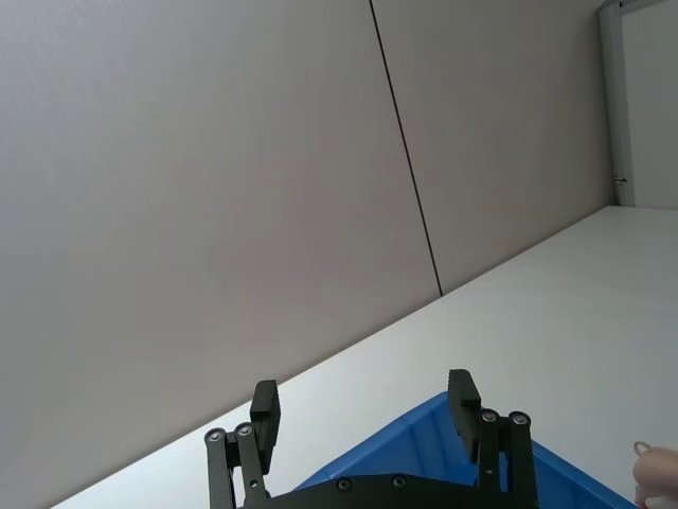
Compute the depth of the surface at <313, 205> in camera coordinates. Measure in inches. 20.8 in
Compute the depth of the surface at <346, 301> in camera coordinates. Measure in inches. 22.4 in
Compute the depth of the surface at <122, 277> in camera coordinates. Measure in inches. 17.2 in
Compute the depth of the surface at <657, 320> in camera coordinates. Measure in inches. 18.1 in
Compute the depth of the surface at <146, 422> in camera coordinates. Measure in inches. 18.3 in
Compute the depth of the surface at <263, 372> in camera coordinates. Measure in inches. 20.6 in
